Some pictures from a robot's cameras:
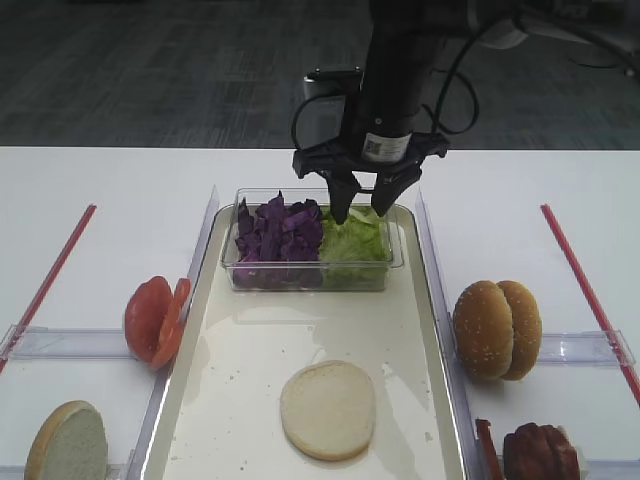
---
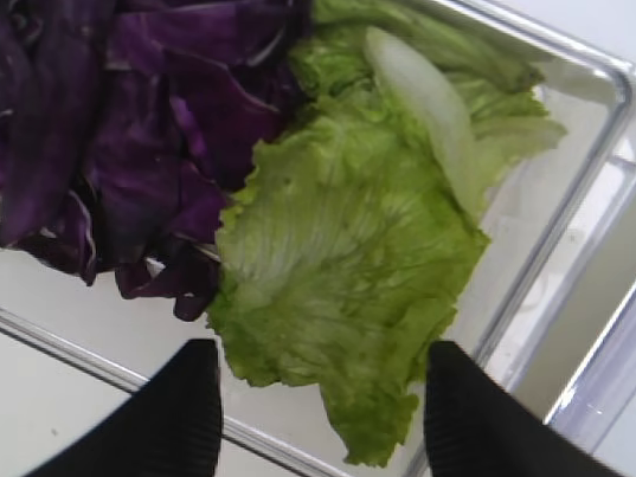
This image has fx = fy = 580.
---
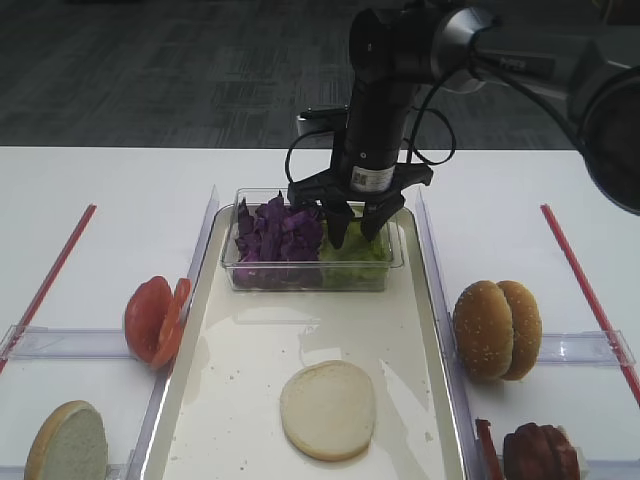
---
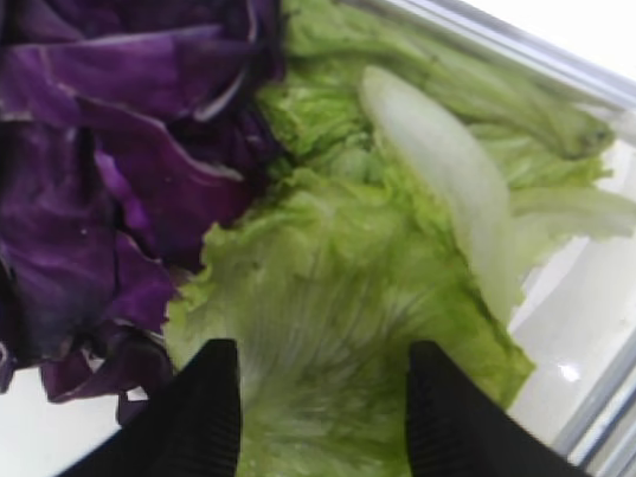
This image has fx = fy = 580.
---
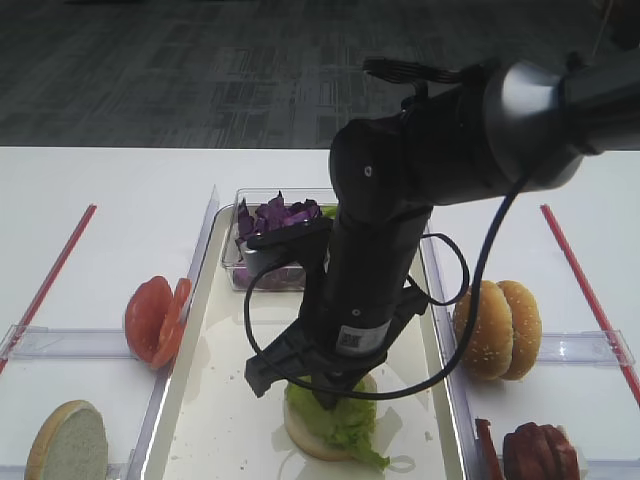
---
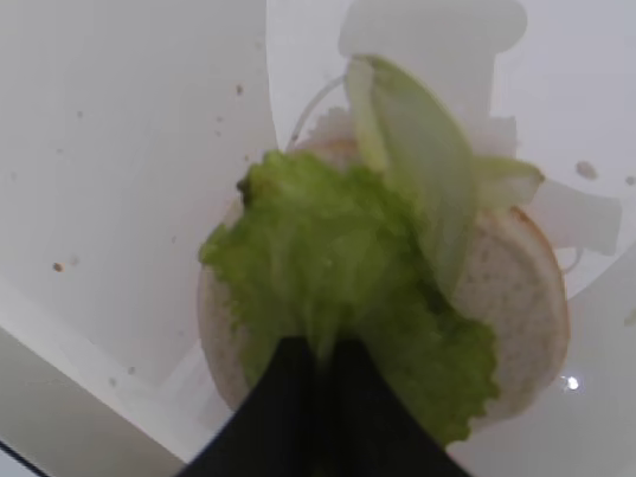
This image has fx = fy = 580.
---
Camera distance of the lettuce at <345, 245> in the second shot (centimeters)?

~17.8 cm

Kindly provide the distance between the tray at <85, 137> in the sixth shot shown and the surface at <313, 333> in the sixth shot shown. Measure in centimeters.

~8.1 cm

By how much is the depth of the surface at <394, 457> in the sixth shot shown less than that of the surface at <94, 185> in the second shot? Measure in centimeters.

11.8 cm

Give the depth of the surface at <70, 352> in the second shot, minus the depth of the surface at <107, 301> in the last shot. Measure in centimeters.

5.8 cm

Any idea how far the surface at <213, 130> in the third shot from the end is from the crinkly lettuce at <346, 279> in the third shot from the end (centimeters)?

~4.2 cm

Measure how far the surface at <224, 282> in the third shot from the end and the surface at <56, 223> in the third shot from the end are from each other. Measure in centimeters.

~4.4 cm

